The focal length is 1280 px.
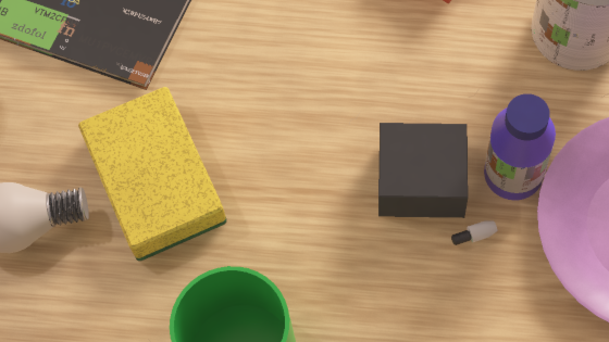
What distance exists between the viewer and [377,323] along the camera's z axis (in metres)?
0.938

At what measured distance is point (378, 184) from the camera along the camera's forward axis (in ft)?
3.068

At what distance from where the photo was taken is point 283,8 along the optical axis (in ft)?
3.428

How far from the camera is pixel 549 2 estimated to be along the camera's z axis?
94.4 cm

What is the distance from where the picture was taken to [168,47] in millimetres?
1037

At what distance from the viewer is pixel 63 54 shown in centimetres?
102.7

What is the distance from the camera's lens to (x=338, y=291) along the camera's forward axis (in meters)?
0.949

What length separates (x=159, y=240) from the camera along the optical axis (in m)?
0.947

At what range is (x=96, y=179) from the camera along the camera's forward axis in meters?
0.995
